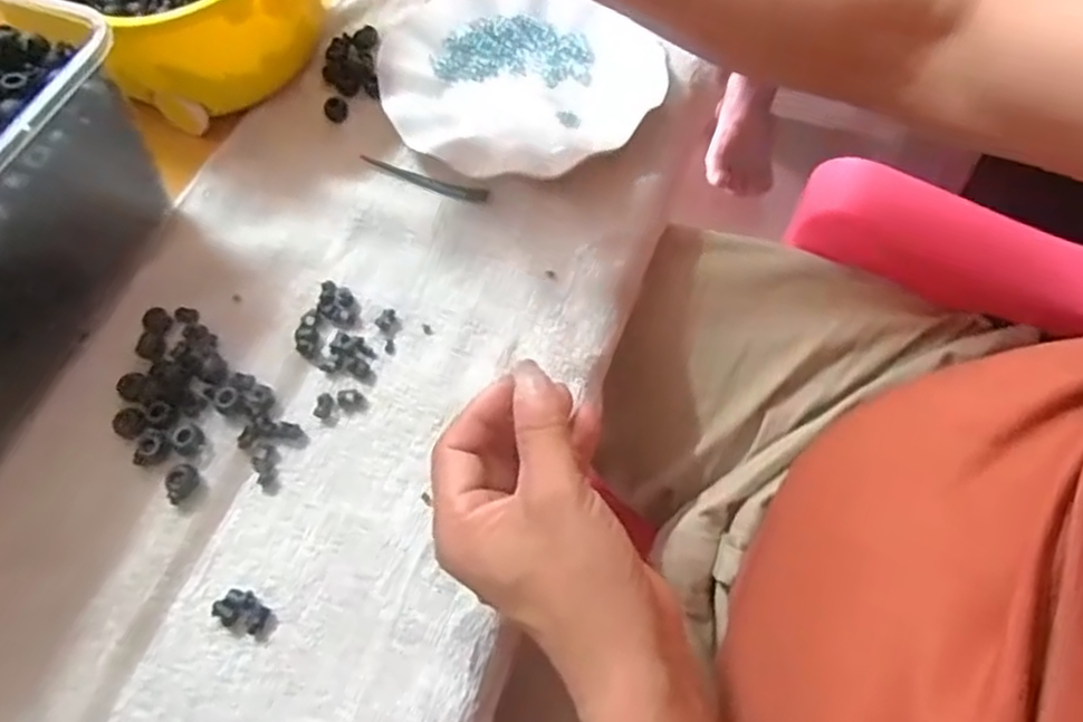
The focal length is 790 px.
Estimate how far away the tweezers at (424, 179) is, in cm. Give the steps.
Edge pixels: (362, 162), (489, 197)
True span across the line of sight ~ 8.3 cm
Span in pixels = sqrt((489 - 362)**2 + (197 - 162)**2) = 132 px
Depth = focal length * true span / span in pixels = 790 * 8.3 / 132 = 49.7 cm
